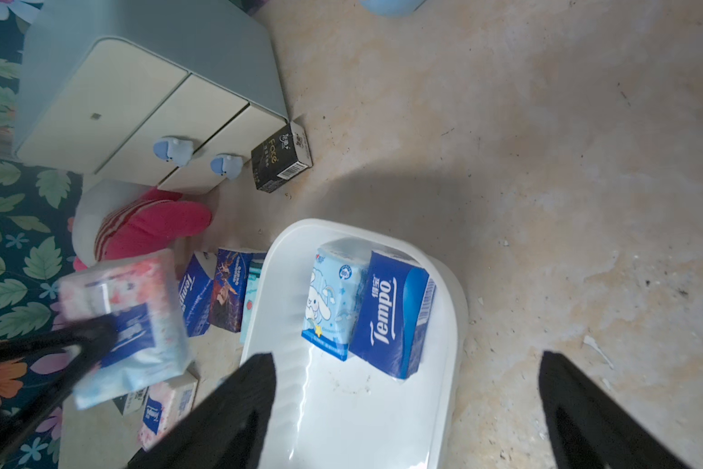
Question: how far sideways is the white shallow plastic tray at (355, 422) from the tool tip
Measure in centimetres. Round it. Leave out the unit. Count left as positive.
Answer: +3

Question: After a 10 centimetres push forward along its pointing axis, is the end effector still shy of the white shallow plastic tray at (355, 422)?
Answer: no

